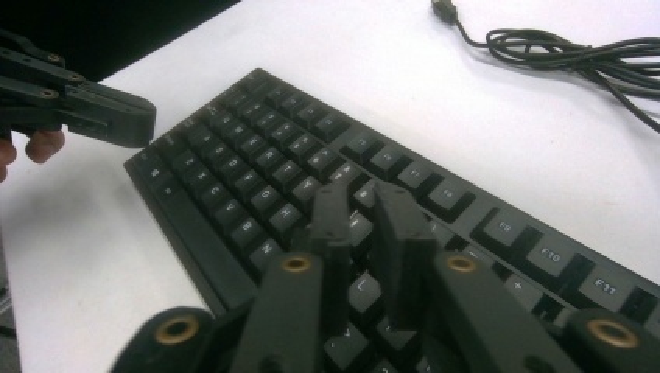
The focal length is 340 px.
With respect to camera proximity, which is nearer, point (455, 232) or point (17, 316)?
point (455, 232)

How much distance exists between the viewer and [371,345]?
0.414ft

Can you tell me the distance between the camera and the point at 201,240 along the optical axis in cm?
17.9

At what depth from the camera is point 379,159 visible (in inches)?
7.05

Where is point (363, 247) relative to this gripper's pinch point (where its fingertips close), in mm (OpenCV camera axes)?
(6, 21, 39)

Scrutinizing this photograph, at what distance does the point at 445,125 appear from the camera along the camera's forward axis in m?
0.216

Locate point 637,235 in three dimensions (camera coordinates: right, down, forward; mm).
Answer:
(136, 22, 148)

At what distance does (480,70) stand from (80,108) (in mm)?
253

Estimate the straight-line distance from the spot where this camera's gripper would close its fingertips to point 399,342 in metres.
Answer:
0.055

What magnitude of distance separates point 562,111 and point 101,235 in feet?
0.994

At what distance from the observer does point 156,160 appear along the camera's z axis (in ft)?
0.757

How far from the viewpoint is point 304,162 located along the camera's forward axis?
19.8cm

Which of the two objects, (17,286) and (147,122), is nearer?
(147,122)

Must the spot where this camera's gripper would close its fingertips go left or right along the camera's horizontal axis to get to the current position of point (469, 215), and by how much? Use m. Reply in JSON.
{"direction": "right", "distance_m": 0.054}

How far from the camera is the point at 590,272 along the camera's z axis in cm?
12.3

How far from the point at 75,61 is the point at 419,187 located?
0.471m

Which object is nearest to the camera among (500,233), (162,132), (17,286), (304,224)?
(500,233)

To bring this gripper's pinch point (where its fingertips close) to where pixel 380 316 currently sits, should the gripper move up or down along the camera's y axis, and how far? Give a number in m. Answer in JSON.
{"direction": "down", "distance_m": 0.044}

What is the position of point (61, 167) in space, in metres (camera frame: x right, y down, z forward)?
(-0.227, -0.016, 0.285)

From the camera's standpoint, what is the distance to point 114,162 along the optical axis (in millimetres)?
272

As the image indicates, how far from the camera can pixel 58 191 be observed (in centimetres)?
26.4

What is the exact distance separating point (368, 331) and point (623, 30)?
270 millimetres

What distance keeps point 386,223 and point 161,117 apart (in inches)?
11.07

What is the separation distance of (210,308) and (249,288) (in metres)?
0.023

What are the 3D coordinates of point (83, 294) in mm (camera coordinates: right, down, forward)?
(-145, 64, 197)

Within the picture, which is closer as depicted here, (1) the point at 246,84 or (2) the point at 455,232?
(2) the point at 455,232

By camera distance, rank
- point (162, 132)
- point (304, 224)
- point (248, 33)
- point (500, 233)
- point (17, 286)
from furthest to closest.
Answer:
1. point (248, 33)
2. point (162, 132)
3. point (17, 286)
4. point (304, 224)
5. point (500, 233)
